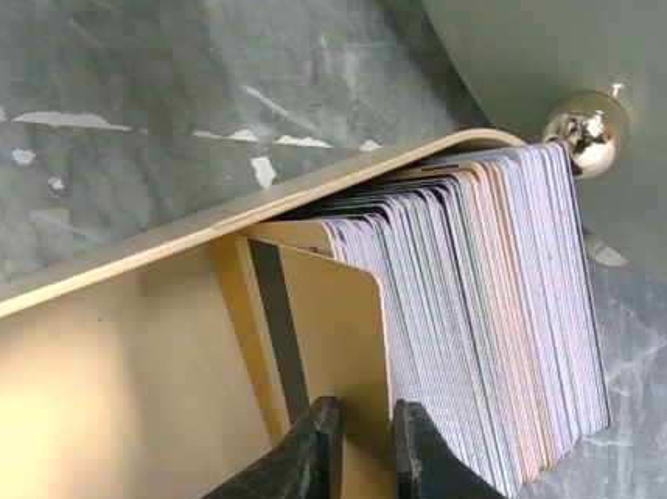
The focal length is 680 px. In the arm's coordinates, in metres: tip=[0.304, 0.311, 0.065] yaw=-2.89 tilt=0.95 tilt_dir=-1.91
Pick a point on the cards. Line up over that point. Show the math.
Cards: at (502, 319)
Where the gripper would land: (272, 381)
Error right in the picture: about 0.037 m
Error up in the picture: about 0.019 m
Picture right, in the arm's axes = (cos(yaw), sin(yaw)) = (cos(-2.89), sin(-2.89)) = (-0.969, -0.249)
Picture up, in the arm's axes = (-sin(yaw), cos(yaw)) = (0.249, -0.969)
Move = error right * picture right + error up * picture up = 0.037 * (-0.969, -0.249) + 0.019 * (0.249, -0.969) = (-0.031, -0.028) m
New position = tip + move = (0.304, 0.311) + (-0.031, -0.028) = (0.273, 0.283) m
Length of the move = sqrt((-0.031)^2 + (-0.028)^2) = 0.042 m
Lined up already (within 0.02 m)? 0.042 >= 0.02, so no
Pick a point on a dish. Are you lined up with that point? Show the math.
Dish: at (36, 426)
Where the gripper would land: (272, 381)
Error right in the picture: about -0.058 m
Error up in the picture: about -0.004 m
Picture right, in the arm's axes = (cos(yaw), sin(yaw)) = (cos(-2.89), sin(-2.89)) = (-0.969, -0.249)
Picture up, in the arm's axes = (-sin(yaw), cos(yaw)) = (0.249, -0.969)
Move = error right * picture right + error up * picture up = -0.058 * (-0.969, -0.249) + (-0.004) * (0.249, -0.969) = (0.055, 0.018) m
New position = tip + move = (0.304, 0.311) + (0.055, 0.018) = (0.359, 0.329) m
Length of the move = sqrt(0.055^2 + 0.018^2) = 0.058 m
Lined up (within 0.02 m)? 0.058 >= 0.02, so no
